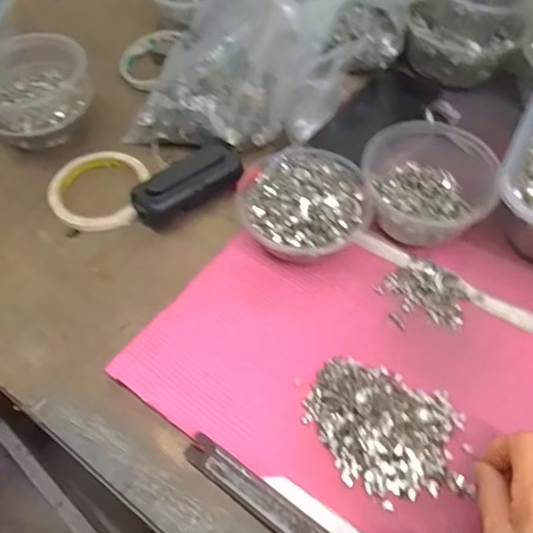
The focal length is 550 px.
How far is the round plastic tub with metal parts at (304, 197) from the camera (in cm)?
48.8
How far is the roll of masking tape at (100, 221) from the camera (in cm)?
54.2
